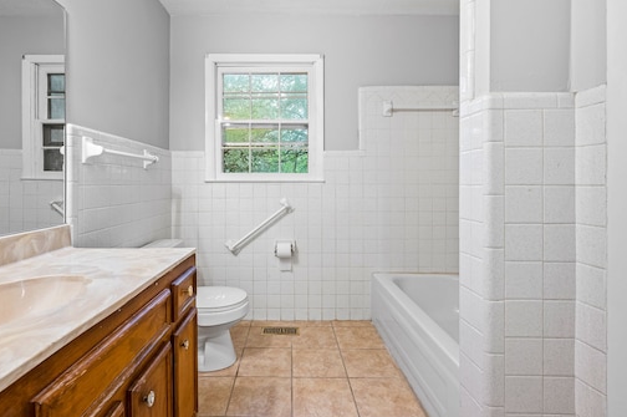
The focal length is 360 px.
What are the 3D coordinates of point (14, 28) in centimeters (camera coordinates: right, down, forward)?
(-103, -62, 113)

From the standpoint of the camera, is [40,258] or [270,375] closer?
[40,258]

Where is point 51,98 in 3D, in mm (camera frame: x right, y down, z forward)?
(-1028, -429, 1309)

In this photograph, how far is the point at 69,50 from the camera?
142 cm

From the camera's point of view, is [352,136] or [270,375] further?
[352,136]

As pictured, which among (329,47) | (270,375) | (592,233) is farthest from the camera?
(329,47)

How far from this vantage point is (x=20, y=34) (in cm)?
116

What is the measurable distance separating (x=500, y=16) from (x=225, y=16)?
7.13 feet

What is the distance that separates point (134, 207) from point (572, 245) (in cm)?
211

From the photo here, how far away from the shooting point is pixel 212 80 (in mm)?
2695

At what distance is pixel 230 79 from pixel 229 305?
70.0 inches

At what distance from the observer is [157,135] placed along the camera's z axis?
2459mm

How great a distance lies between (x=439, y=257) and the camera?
287cm

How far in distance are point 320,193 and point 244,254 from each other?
759mm

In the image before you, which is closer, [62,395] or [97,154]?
[62,395]

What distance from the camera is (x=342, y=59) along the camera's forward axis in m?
2.75

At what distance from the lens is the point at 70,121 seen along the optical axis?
4.74 feet

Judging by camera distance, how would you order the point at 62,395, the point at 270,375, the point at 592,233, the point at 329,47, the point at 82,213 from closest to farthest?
the point at 62,395, the point at 592,233, the point at 82,213, the point at 270,375, the point at 329,47

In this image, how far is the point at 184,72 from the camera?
268 centimetres

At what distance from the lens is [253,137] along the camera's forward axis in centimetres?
282

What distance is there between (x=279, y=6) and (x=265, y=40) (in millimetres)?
257

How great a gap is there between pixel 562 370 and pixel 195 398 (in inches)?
53.6

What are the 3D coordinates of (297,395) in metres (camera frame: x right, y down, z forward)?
(-0.09, 0.96, 1.87)
